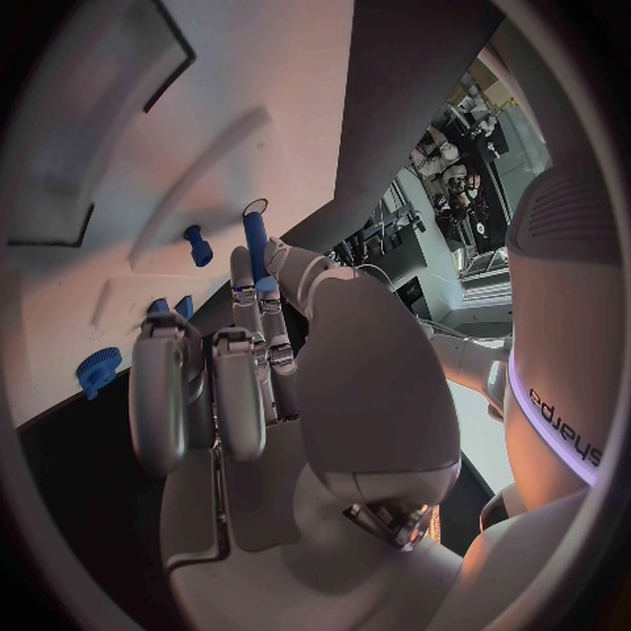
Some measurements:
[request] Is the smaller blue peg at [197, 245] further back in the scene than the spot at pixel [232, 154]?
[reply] yes
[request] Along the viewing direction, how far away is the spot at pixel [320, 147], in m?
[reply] approximately 0.111 m
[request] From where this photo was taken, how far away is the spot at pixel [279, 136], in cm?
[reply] approximately 8.0 cm
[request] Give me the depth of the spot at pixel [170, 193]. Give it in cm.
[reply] approximately 6.2 cm
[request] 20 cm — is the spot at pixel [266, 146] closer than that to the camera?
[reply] yes
